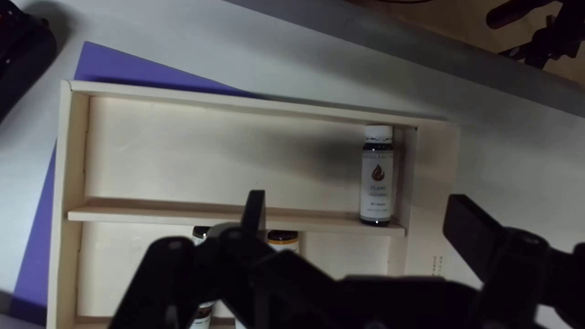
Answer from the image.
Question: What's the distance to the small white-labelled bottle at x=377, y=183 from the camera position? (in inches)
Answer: 10.6 in

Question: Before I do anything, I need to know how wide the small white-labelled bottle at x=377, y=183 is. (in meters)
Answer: 0.026 m

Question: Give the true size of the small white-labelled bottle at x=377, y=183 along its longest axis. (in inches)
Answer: 3.2 in

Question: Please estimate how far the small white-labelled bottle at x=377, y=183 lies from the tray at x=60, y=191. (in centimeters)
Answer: 22.5 cm

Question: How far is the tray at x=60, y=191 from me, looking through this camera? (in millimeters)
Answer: 219 mm

